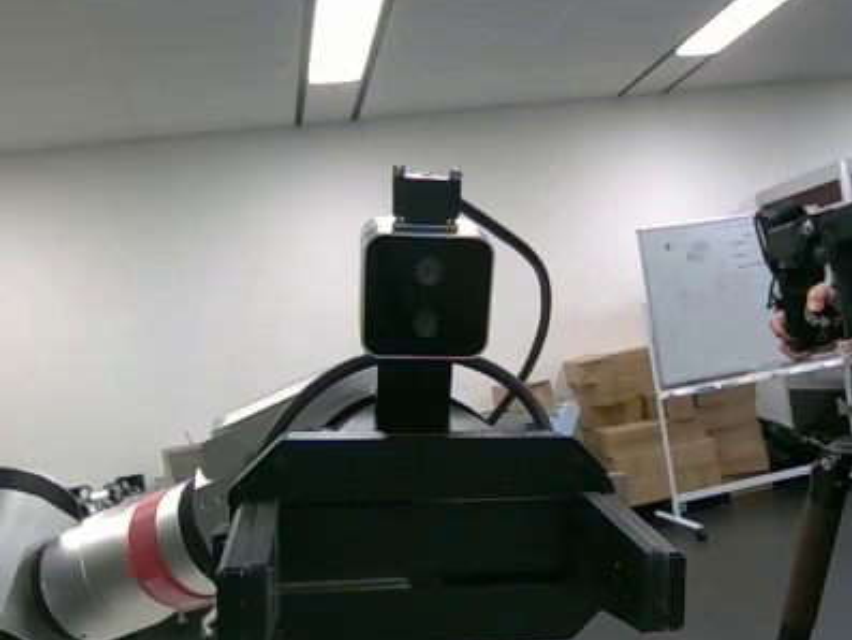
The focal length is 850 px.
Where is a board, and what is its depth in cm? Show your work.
Location: (707, 301)
Edge pixels: (696, 223), (723, 375)
Apparent size = √((723 − 696)² + (375 − 223)²) = 154 px
Actual size ≈ 88.2 cm
Distance = focal length × actual size ÷ apparent size = 850 × 88.2 ÷ 154 = 486.8 cm
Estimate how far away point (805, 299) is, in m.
1.015
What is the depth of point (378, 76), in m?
4.639
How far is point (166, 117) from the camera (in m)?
4.713
